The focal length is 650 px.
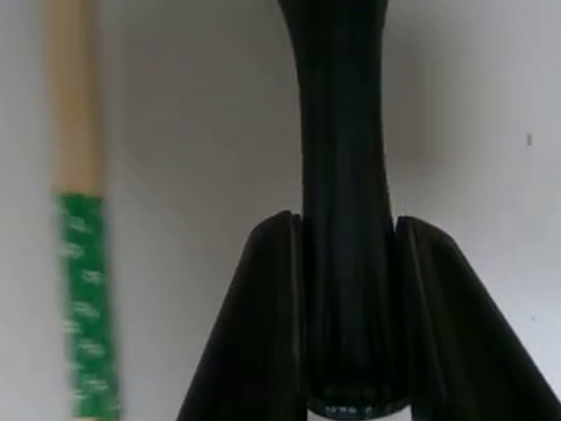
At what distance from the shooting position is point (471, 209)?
7.85 inches

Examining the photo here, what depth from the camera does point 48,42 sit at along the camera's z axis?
207mm

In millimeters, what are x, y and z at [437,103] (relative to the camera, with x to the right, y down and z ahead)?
(48, -33, 197)

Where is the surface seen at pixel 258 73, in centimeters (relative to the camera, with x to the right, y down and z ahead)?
(-0.6, -4.2, 20.1)

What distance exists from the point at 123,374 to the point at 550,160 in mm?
154

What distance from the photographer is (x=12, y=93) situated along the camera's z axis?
0.21 meters

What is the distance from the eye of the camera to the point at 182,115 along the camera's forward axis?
0.676 feet

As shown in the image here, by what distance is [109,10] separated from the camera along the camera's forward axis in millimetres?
205

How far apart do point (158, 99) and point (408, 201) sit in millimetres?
85

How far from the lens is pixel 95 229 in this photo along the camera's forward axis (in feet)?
0.68

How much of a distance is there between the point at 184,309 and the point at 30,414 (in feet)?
0.21

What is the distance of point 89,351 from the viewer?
20.9 centimetres

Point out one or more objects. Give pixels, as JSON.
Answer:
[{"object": "black utensil", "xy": [339, 138]}]

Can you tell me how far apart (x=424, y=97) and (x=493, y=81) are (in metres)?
0.02

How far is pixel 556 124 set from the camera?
0.20m
